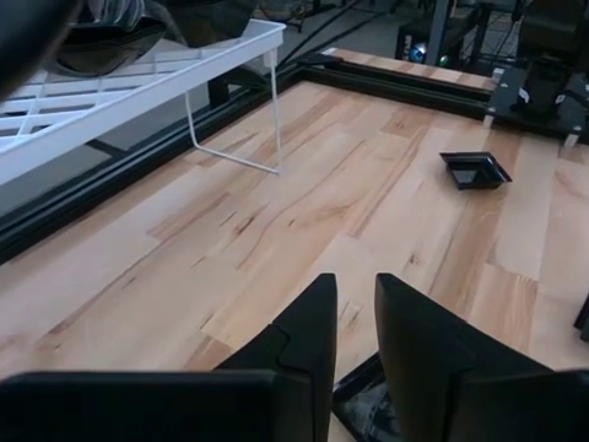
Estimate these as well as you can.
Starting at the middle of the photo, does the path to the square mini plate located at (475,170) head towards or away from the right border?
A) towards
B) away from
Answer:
A)
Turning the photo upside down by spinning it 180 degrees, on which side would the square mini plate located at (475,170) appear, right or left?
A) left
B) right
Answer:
A)
